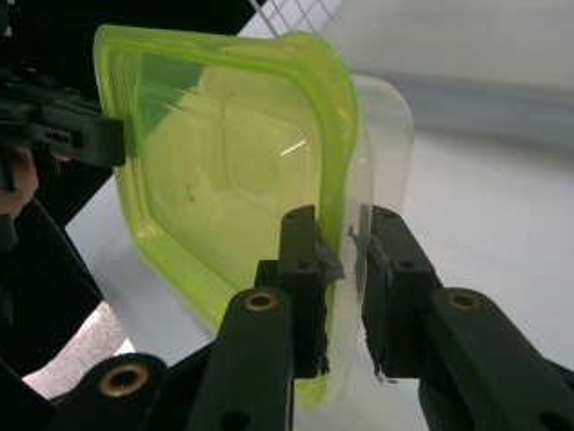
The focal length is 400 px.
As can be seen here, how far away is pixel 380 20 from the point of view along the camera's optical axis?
36.4 cm

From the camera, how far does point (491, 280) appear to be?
20.1cm

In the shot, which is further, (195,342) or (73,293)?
(73,293)

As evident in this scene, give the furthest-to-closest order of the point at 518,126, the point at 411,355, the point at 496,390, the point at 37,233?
the point at 37,233 > the point at 518,126 > the point at 411,355 > the point at 496,390

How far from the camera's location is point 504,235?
0.21 meters

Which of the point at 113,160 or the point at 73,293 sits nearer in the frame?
the point at 113,160

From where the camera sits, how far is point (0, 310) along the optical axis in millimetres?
393

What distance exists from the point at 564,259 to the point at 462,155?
0.300 feet

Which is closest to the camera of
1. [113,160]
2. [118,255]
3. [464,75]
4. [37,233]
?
[113,160]

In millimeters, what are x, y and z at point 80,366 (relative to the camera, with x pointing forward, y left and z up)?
(1480, 758, -556)

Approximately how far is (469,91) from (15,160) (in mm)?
300

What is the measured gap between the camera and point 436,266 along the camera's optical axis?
0.22 metres

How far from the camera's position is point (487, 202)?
22.6cm

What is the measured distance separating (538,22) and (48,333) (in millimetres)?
1441

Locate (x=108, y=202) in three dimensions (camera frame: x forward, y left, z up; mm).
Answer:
(496, 220, 16)

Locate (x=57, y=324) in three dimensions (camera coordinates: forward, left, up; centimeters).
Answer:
(126.2, 71.8, -34.2)

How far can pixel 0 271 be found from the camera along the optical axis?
1109 mm

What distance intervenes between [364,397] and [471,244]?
10.2 centimetres

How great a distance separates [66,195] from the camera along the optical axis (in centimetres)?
121.0

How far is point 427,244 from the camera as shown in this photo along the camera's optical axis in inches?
9.15

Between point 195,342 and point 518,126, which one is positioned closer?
point 518,126

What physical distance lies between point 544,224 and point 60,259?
1285mm

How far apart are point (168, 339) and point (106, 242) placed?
0.602ft
